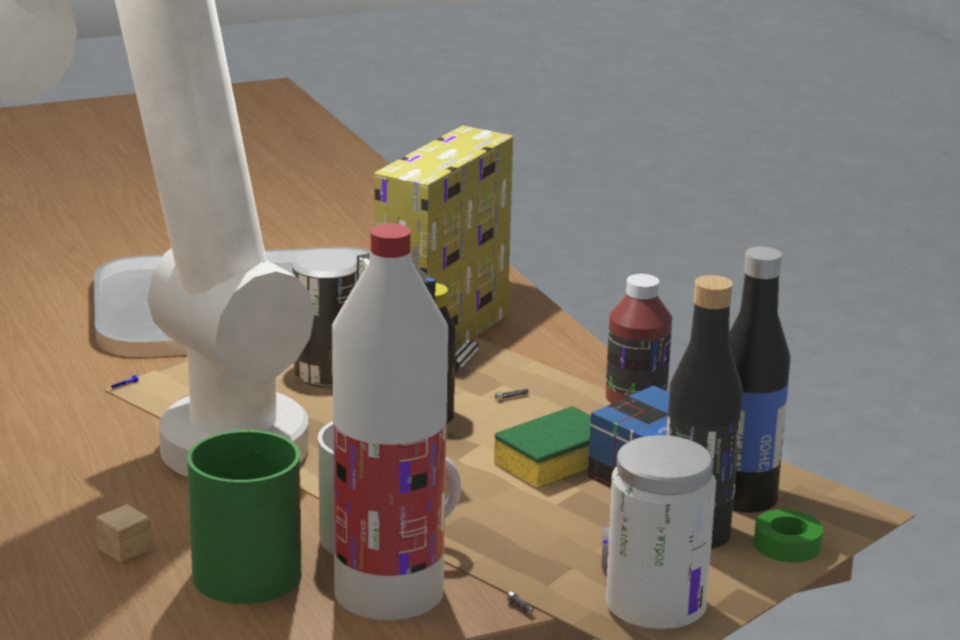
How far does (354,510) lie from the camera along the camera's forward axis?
5.154 feet

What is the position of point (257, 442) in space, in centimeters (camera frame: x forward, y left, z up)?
(165.5, 18.1, -10.0)

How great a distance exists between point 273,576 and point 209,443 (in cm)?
12.0

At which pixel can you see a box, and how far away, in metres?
(456, 220), 2.002 metres

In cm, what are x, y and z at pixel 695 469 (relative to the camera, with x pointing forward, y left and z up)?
(154.9, -16.4, -11.4)

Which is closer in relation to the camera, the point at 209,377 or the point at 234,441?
the point at 234,441

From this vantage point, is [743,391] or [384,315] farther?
[743,391]

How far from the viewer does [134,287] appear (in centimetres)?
219.0

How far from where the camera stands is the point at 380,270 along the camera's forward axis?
4.965 feet

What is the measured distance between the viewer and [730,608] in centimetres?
162.4

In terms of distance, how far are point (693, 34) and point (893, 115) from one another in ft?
3.065

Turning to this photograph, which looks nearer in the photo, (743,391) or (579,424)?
(743,391)

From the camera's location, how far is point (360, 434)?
154.1 centimetres

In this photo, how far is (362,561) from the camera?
1.585 meters

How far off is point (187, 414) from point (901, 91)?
14.555ft

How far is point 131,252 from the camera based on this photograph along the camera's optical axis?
2294 millimetres

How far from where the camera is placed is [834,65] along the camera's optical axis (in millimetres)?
6179

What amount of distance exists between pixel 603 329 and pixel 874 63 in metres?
2.249
